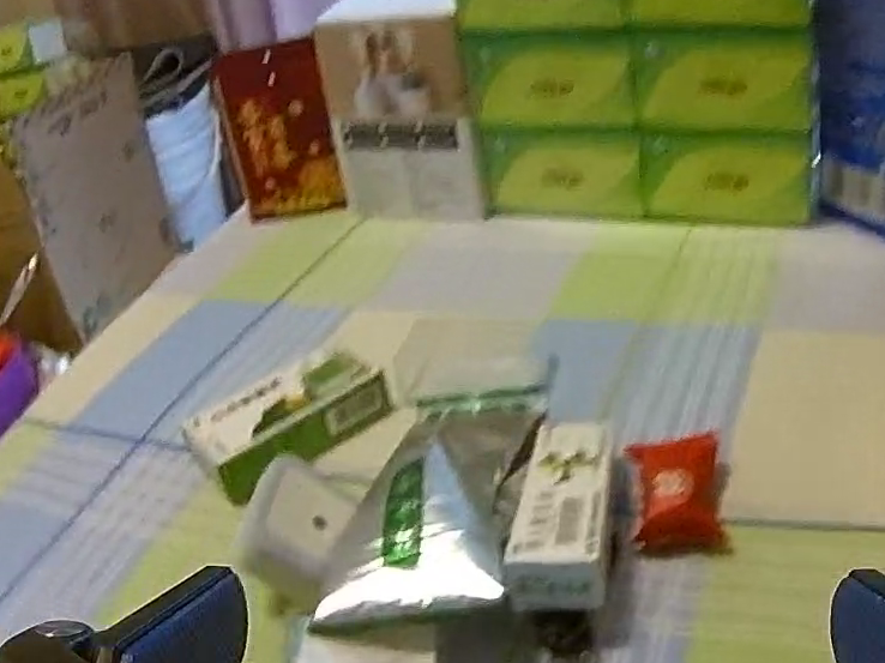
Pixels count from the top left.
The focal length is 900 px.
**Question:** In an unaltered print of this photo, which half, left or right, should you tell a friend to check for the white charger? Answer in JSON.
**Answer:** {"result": "left"}

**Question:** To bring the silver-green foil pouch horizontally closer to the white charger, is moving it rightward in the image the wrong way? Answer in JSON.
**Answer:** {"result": "yes"}

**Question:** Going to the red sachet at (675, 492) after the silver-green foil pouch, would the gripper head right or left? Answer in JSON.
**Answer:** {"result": "right"}

